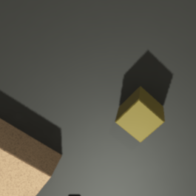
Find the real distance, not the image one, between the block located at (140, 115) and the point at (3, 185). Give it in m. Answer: 0.150 m
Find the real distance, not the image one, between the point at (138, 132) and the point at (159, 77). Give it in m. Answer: 0.051 m
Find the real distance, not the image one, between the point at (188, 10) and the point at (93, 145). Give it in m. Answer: 0.153 m
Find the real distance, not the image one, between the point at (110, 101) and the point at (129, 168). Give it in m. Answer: 0.080 m
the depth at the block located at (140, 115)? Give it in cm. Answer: 20.1 cm
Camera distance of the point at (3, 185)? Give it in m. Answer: 0.254 m
